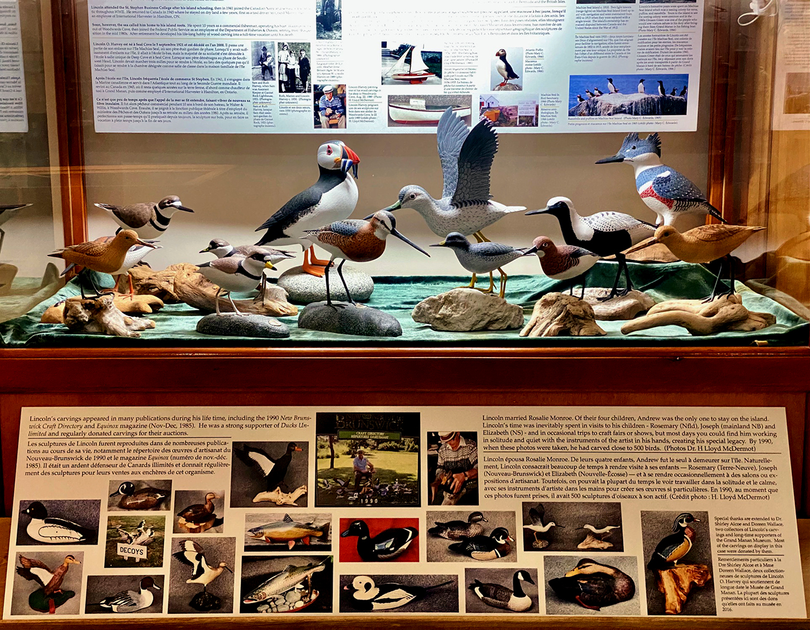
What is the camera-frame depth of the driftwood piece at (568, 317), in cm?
168.6
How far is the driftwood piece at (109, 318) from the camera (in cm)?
170.0
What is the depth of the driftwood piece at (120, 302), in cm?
186.9
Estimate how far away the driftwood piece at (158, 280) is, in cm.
191.1
